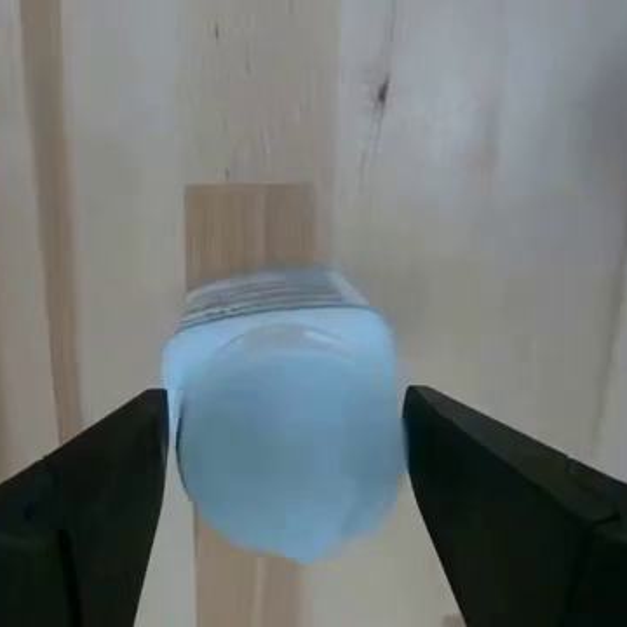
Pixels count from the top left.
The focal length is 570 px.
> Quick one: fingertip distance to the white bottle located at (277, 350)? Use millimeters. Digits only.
16
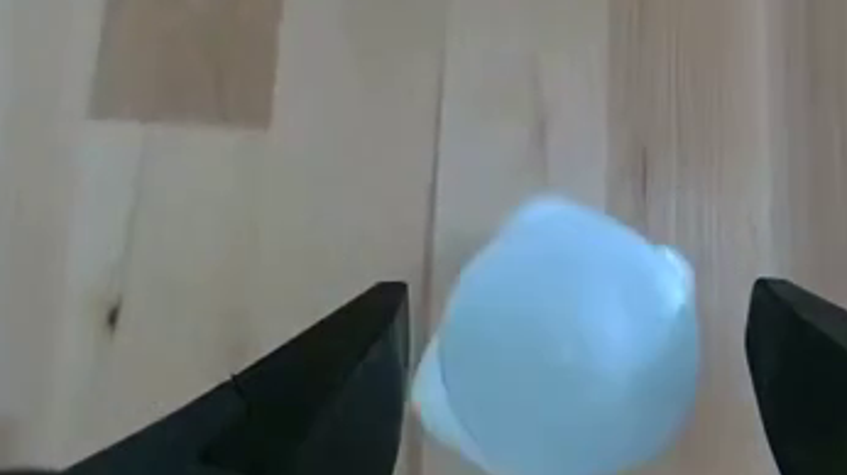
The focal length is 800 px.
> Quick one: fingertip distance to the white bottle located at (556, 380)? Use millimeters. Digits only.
13
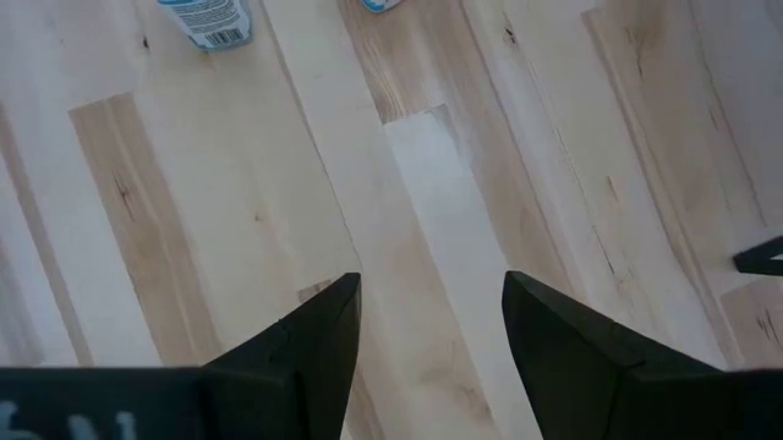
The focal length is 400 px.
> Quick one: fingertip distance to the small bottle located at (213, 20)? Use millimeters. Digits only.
200
